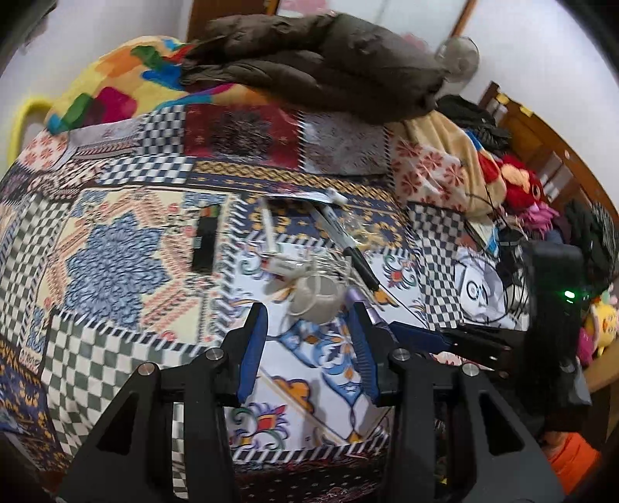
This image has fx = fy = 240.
Quick one: depth of the surface at (194, 238)?

around 215 millimetres

Give a pixel on a brown jacket, and its distance along the optical axis in millimeters.

(320, 65), 289 millimetres

